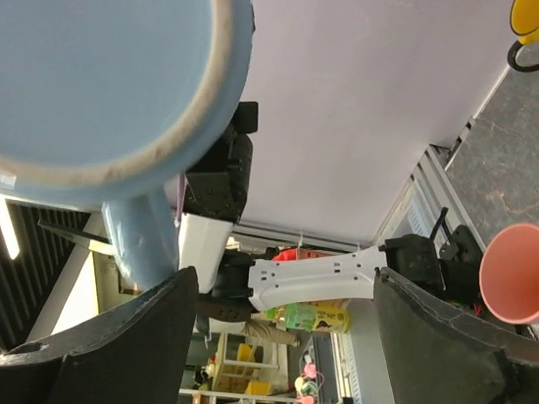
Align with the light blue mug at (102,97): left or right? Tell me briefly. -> From what I can see, left.
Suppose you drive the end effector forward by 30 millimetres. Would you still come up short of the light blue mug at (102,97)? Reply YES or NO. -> NO
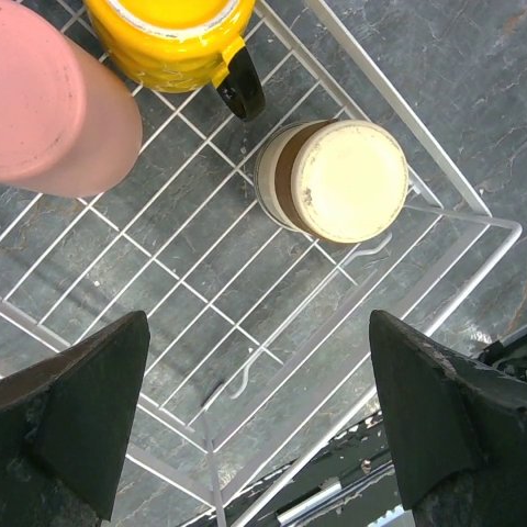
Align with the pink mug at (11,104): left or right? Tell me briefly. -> From what I can see, left.
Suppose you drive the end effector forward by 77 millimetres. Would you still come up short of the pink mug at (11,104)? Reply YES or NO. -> NO
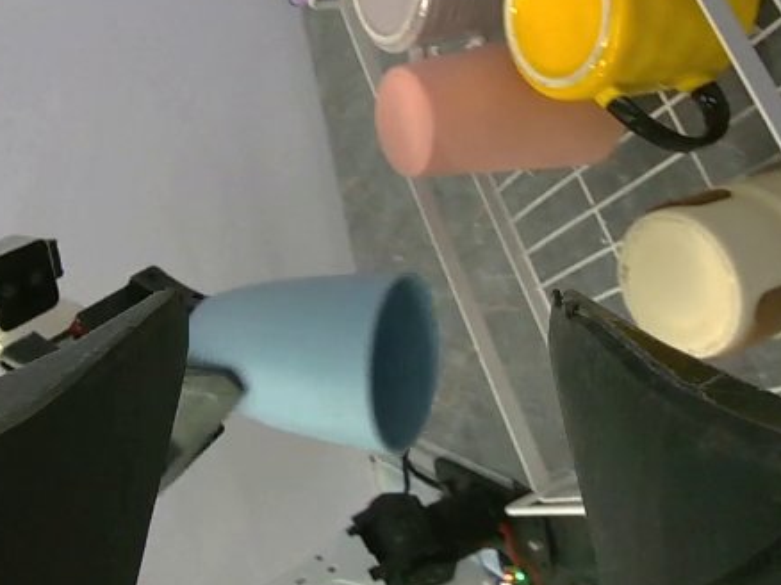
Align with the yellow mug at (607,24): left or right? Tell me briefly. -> From what I can see, right.
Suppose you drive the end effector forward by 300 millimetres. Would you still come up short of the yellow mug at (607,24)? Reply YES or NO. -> NO
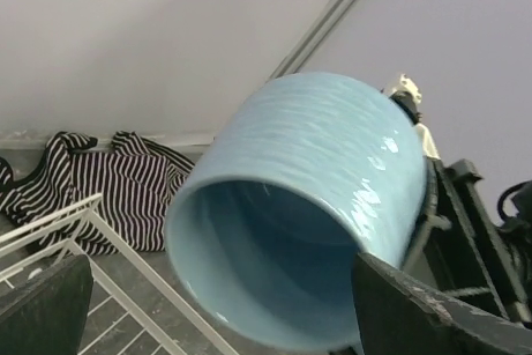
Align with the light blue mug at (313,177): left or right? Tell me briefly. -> From what I can see, right.
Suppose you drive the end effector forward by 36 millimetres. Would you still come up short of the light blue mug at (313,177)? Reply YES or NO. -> NO
